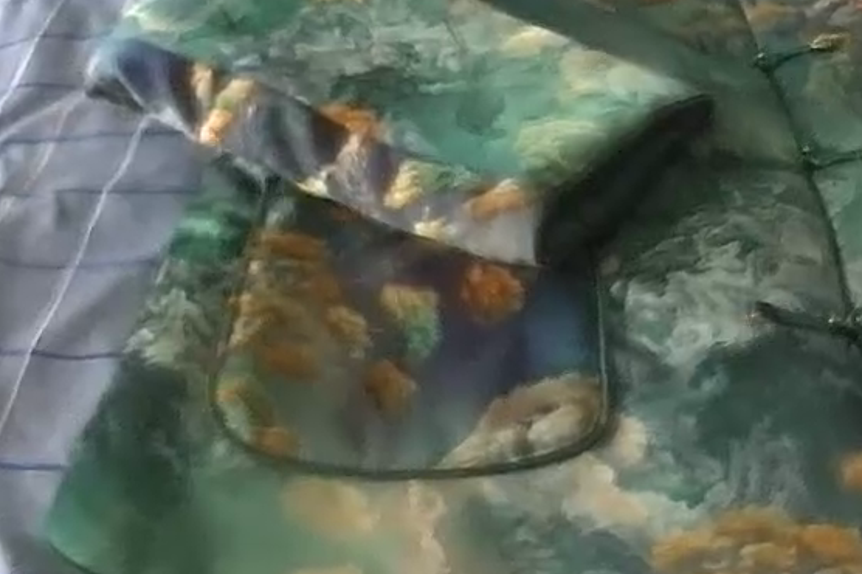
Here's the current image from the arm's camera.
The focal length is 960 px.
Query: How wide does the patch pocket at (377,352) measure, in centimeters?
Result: Looks like 13.8 centimeters.
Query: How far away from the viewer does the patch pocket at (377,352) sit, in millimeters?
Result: Somewhere near 332 millimeters.
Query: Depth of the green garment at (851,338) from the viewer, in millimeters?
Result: It's roughly 313 millimeters from the lens.
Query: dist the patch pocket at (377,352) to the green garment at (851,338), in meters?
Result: It's about 0.169 meters.
